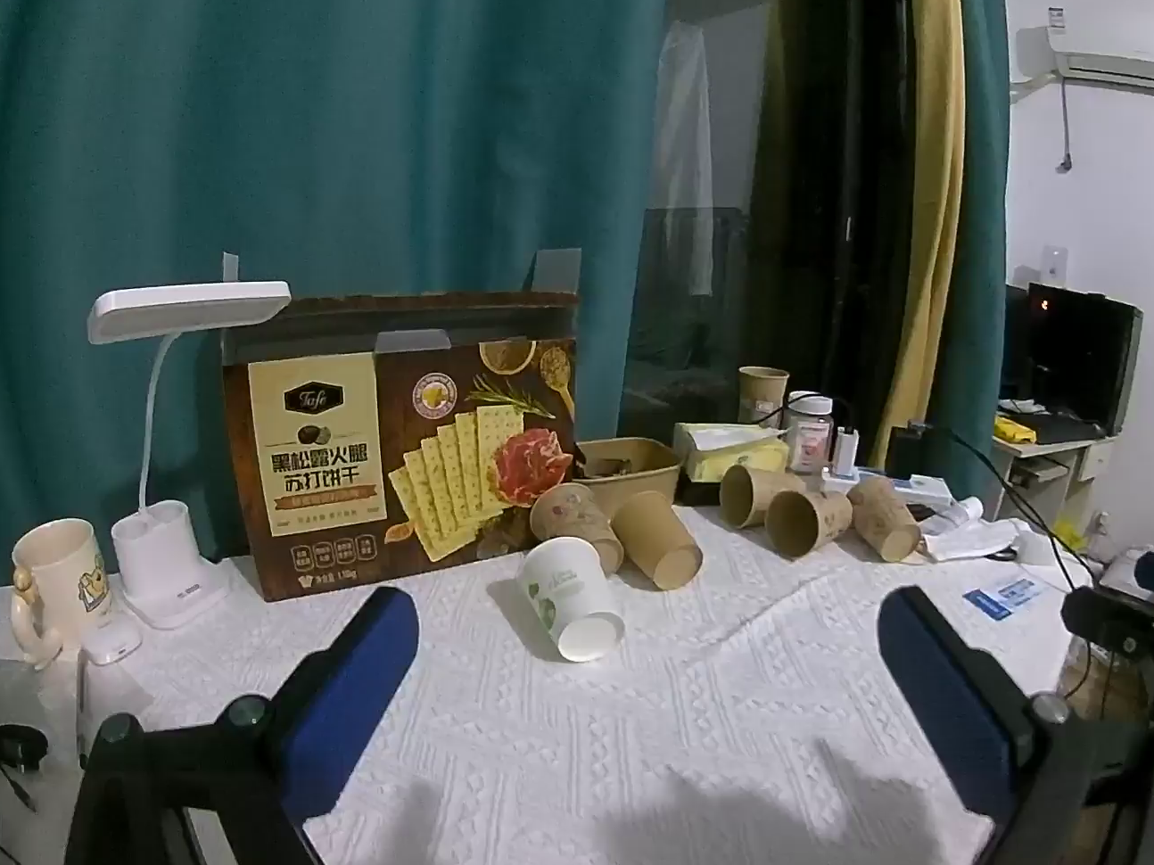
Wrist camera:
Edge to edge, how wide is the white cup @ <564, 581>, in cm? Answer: Roughly 5.9 centimetres
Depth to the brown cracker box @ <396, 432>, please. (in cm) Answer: Roughly 44.6 centimetres
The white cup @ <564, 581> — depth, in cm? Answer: Roughly 40.9 centimetres
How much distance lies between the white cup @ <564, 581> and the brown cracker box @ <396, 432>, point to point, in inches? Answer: Roughly 7.7 inches
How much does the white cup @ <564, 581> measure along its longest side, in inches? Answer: Roughly 4.1 inches
